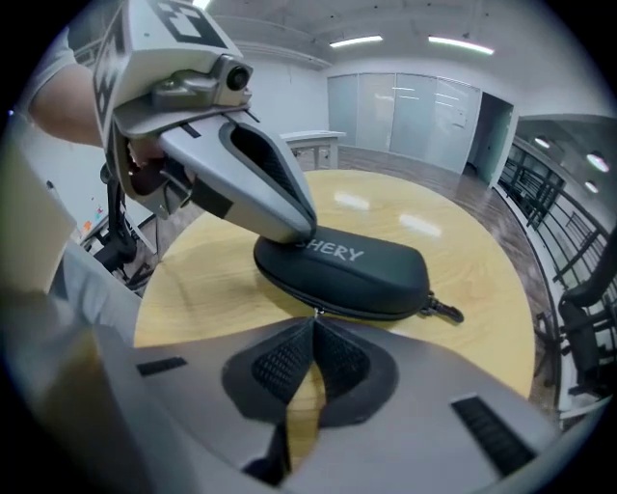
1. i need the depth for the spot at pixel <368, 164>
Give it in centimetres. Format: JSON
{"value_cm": 275.0}
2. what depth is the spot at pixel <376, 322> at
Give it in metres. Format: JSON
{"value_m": 0.120}
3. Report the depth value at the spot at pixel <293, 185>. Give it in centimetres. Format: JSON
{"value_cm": 9.6}
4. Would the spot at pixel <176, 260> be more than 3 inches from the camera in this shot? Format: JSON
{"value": true}
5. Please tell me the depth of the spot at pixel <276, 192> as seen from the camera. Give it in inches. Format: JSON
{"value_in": 3.2}
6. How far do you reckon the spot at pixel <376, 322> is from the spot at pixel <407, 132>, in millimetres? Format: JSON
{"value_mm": 4779}
